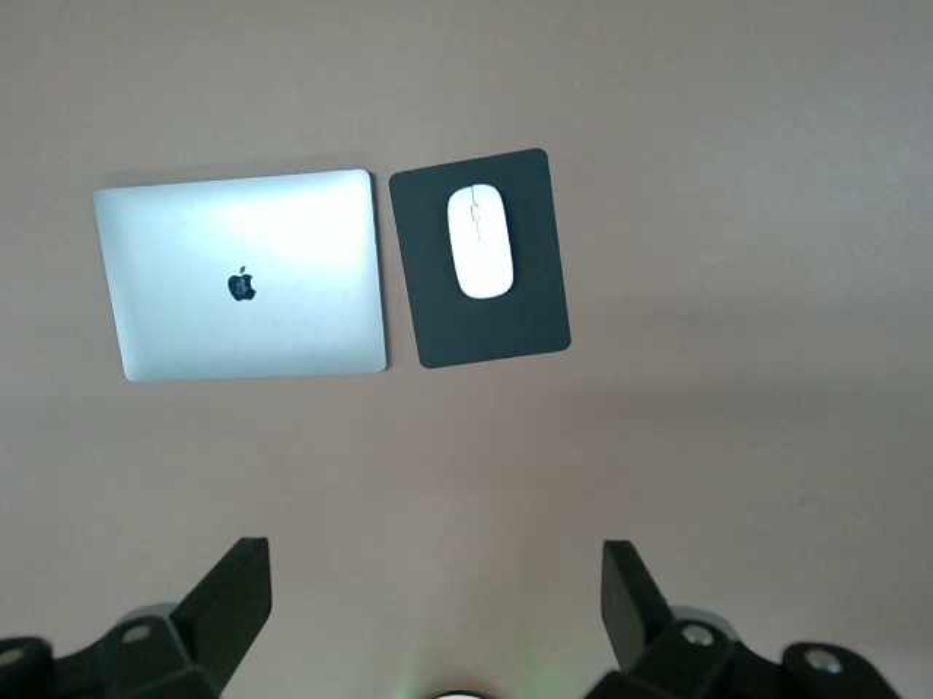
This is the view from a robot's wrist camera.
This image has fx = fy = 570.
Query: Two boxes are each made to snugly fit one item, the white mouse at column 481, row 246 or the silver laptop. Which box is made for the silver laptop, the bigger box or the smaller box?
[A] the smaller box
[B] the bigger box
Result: [B]
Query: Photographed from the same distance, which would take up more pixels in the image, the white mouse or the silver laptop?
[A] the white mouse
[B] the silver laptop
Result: [B]
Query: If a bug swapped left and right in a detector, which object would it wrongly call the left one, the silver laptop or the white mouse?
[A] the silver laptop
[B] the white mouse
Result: [B]
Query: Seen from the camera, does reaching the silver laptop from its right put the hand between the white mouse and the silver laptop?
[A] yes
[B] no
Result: [A]
